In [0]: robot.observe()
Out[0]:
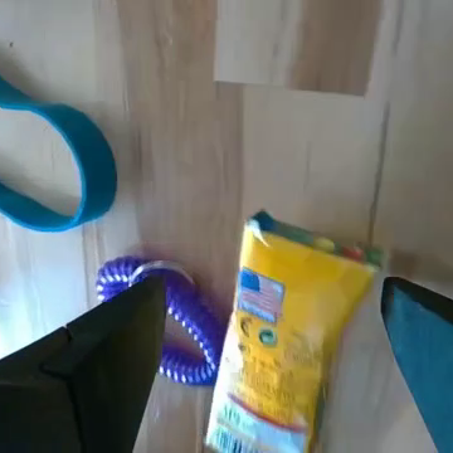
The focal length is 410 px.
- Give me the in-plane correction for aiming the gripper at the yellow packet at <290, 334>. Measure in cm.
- Approximately 0.5 cm to the right and 0.9 cm down.
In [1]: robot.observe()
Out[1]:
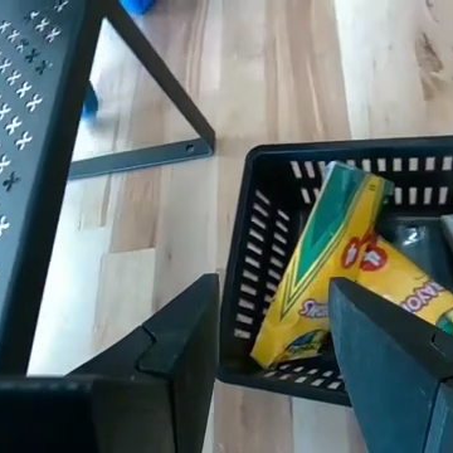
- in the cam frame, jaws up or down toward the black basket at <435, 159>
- Looks like up.
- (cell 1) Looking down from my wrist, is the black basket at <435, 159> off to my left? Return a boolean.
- False
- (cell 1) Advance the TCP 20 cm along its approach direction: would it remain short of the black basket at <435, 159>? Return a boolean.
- False
